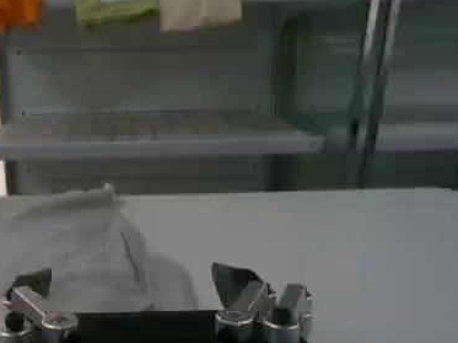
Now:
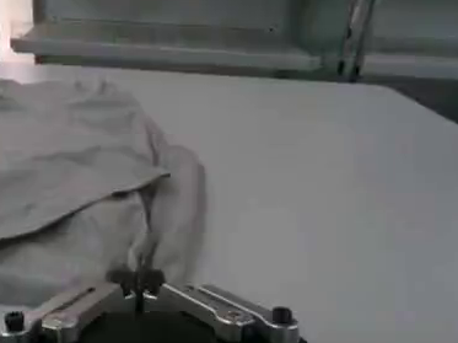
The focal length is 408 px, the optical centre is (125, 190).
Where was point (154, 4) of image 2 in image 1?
[130, 91]
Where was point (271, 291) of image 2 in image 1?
out of view
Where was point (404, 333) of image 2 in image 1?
out of view
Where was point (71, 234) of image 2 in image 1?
out of view
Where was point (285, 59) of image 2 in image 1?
[284, 142]
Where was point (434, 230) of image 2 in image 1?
out of view
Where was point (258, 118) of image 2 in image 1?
[322, 288]
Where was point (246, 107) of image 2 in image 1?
[292, 261]
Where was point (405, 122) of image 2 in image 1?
out of view
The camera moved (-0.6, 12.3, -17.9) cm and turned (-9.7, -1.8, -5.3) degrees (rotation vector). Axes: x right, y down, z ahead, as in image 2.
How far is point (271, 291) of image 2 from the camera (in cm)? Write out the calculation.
In image 1: out of view, so can't triangulate
Depth ≈ 23.1 cm
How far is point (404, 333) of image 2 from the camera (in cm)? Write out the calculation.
In image 1: out of view, so can't triangulate
Depth ≈ 20.8 cm
